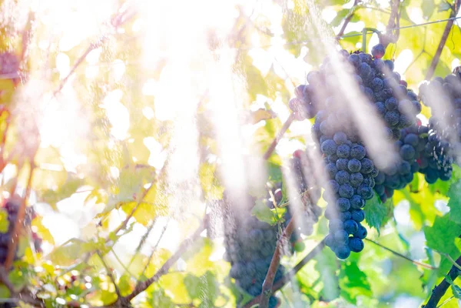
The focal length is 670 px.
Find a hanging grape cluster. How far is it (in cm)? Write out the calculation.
Location: (349, 145)
Opposite edges: (346, 257), (361, 52)
Apparent span = sqrt((361 - 346)^2 + (257 - 52)^2) = 206 px
True span: about 19.0 cm
Depth = focal length * true span / apparent span = 670 * 19.0 / 206 = 61.8 cm
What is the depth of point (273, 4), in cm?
81.8
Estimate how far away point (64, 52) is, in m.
0.821
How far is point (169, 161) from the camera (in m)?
0.784
